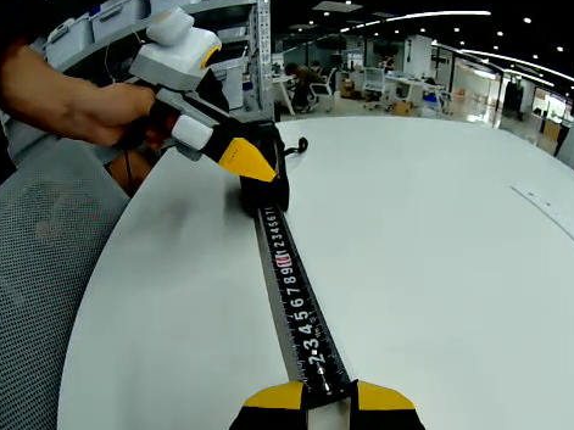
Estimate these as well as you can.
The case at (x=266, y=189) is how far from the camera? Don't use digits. Two hundred forty-five millimetres.
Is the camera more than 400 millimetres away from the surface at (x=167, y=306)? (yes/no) No.
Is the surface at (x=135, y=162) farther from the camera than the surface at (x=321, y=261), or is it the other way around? The surface at (x=135, y=162).
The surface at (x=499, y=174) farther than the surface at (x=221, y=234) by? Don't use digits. Eighty-five millimetres.
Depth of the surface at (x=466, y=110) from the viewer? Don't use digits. Three thousand eight hundred twenty-seven millimetres.
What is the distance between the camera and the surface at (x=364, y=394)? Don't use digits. Seventy-nine millimetres.
